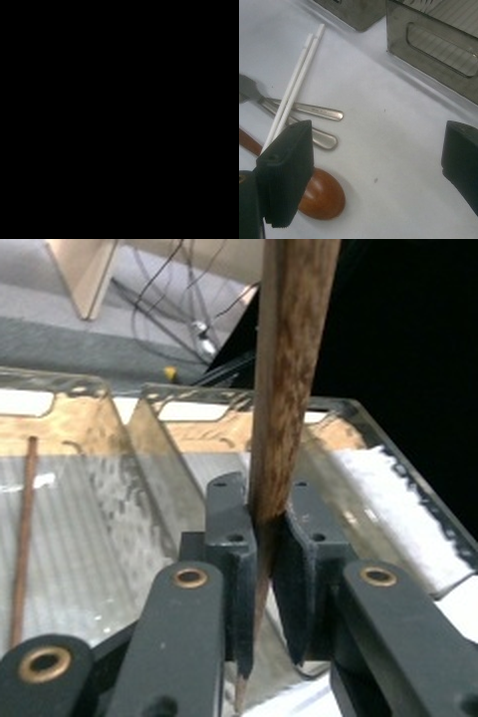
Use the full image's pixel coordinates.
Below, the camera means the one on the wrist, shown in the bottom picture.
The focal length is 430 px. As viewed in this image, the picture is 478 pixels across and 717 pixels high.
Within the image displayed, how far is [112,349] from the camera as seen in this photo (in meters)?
1.640

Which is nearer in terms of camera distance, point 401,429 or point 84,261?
point 401,429

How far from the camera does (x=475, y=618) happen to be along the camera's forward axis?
54.6cm

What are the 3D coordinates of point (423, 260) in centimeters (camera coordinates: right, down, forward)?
(37.6, -44.7, 89.7)

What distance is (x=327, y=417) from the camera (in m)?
0.588

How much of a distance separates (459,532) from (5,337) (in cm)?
142.5

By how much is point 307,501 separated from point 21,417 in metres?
0.308

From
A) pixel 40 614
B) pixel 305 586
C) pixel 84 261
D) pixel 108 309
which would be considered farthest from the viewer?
pixel 108 309

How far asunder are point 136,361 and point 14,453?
1.422 m

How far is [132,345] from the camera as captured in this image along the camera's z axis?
5.678 feet

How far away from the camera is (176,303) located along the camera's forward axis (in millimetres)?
1990

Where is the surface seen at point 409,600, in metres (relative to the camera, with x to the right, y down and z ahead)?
(0.025, 0.018, 0.063)

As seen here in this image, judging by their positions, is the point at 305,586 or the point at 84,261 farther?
the point at 84,261

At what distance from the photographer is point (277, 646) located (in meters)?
0.270

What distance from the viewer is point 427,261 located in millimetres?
890

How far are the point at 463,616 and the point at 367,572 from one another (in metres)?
0.549

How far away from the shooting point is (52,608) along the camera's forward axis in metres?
0.281
